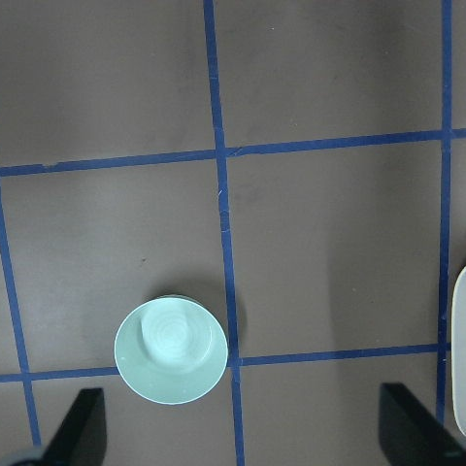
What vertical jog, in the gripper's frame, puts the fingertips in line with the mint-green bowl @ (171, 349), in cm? Move 11.0 cm down.
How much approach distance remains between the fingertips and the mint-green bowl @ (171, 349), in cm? Close to 34.1 cm.
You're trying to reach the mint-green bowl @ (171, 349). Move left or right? I'd say left.
